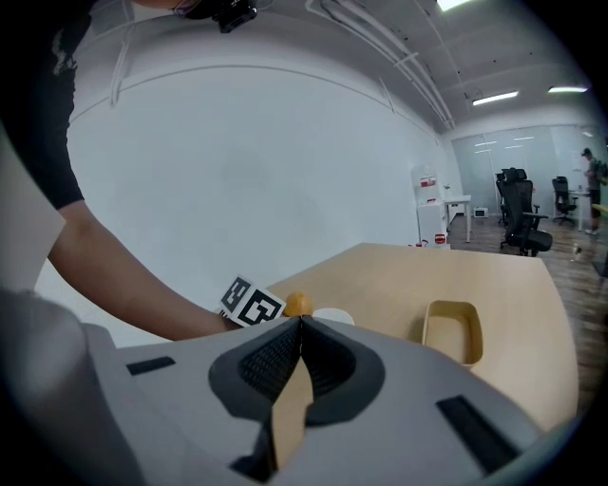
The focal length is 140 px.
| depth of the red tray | red tray not visible |
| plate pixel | (333, 316) |
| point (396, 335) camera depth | 0.250 m |
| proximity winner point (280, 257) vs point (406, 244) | point (280, 257) |
